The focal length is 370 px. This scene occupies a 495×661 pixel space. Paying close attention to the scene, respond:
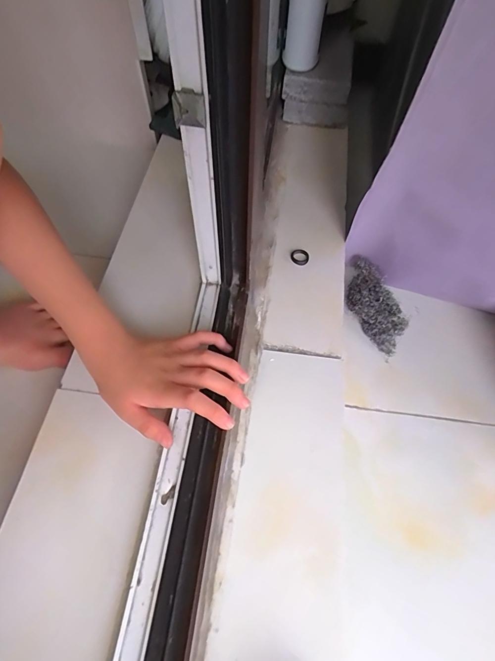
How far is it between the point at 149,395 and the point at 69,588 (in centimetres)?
15.5

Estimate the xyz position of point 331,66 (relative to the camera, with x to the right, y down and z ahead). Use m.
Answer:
(0.127, -0.398, 0.557)

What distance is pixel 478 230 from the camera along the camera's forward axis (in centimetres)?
35.8

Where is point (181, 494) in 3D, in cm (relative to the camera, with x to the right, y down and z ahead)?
(-5.3, 13.2, 29.7)

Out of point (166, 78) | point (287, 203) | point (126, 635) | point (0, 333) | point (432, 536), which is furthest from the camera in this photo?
point (166, 78)

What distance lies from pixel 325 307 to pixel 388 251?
126 mm

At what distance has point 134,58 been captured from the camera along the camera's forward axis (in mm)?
511

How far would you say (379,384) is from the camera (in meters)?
0.458

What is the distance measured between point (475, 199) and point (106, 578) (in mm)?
436

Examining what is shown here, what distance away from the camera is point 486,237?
1.183ft

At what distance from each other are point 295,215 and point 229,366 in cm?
26.6

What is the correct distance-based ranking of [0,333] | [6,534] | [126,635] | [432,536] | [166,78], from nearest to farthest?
[126,635]
[6,534]
[432,536]
[0,333]
[166,78]

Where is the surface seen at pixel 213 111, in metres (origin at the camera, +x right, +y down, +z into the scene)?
(-0.022, -0.143, 0.241)

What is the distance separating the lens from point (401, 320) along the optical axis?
1.518 ft

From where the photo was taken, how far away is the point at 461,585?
0.349 metres

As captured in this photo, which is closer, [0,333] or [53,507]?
[53,507]

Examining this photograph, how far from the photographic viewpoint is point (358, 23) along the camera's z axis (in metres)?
0.603

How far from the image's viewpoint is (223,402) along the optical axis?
0.316 metres

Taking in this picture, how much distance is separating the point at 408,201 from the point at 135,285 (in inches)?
12.24

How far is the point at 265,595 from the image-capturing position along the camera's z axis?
0.929 ft

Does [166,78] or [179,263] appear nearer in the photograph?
[179,263]

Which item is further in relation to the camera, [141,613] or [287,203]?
[287,203]

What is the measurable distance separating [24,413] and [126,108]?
18.10 inches
